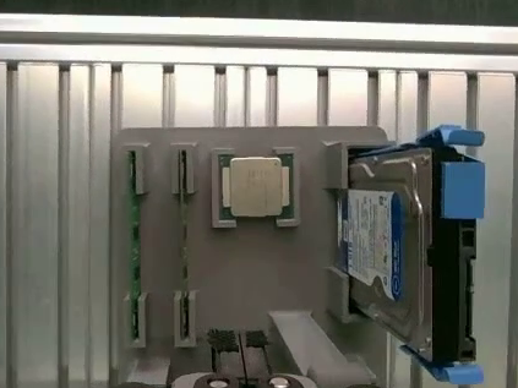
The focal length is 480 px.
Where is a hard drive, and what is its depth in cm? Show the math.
Location: (410, 207)
Endpoints: (402, 342), (415, 143)
Apparent span = √((415 - 402)² + (342 - 143)²) = 199 px
Actual span ≈ 10.4 cm
Depth = focal length · actual span / apparent span = 480 · 10.4 / 199 = 25.1 cm
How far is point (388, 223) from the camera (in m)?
0.268
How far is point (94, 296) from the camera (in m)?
0.373
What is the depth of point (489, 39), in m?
0.380
